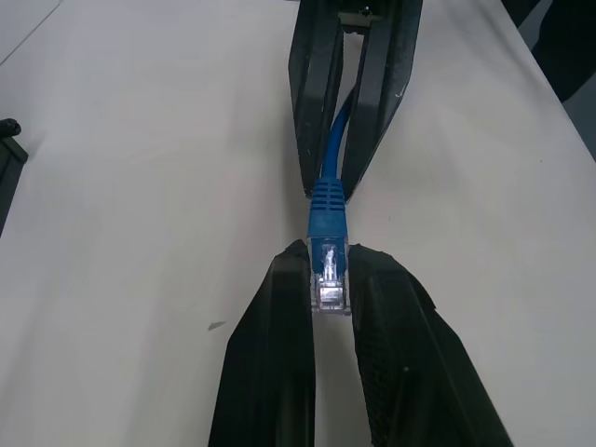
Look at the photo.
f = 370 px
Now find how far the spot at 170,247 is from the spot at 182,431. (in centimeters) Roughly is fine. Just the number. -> 8
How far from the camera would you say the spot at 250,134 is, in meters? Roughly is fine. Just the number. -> 0.20
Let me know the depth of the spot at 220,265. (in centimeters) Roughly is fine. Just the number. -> 16
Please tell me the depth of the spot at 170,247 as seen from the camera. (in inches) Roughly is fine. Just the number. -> 6
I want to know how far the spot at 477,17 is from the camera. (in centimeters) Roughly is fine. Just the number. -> 25
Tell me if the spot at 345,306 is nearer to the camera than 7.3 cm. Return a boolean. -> false
